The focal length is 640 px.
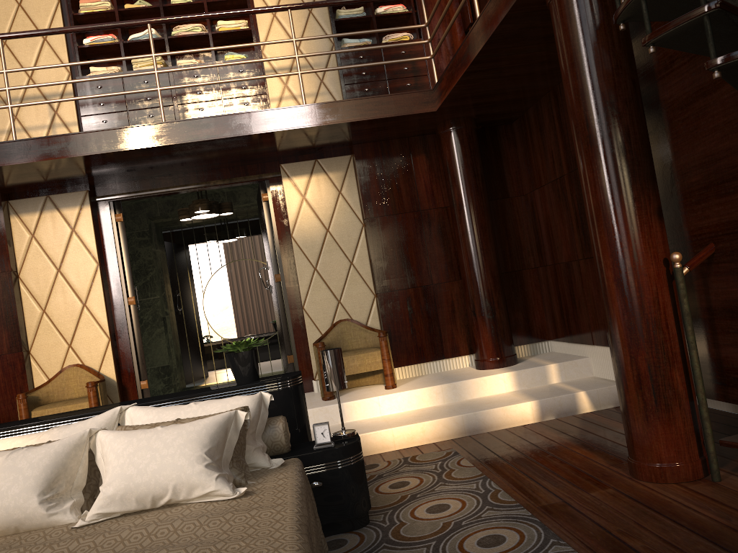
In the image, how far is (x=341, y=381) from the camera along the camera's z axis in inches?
110

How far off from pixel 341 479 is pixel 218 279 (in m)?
4.63

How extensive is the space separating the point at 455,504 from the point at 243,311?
455 centimetres

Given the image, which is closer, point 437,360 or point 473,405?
point 473,405

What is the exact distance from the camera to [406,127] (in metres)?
4.91

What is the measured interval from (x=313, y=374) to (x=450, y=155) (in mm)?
2037

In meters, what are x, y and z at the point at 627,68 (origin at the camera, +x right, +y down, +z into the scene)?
(1.09, -0.88, 2.70)

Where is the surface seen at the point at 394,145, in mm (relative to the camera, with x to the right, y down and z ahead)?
(208, -1064, 5197)

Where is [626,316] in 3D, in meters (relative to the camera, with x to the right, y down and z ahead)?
(1.09, 0.17, 2.69)

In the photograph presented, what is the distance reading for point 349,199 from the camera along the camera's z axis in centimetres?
522

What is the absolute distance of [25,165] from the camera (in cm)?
428

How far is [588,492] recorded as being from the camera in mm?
2683

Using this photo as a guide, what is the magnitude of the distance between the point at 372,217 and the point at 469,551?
324cm

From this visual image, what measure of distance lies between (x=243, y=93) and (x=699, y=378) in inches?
158

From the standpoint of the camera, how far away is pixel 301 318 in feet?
17.2

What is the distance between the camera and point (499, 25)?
10.5ft

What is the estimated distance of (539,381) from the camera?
457 centimetres

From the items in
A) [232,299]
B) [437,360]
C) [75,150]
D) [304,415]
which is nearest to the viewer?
[304,415]

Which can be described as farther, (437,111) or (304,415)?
(437,111)

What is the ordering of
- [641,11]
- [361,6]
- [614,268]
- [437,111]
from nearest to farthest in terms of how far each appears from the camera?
[641,11] → [614,268] → [437,111] → [361,6]

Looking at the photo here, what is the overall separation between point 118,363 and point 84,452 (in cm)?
300

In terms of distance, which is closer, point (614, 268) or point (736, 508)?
point (736, 508)

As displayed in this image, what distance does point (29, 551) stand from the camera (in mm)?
1839
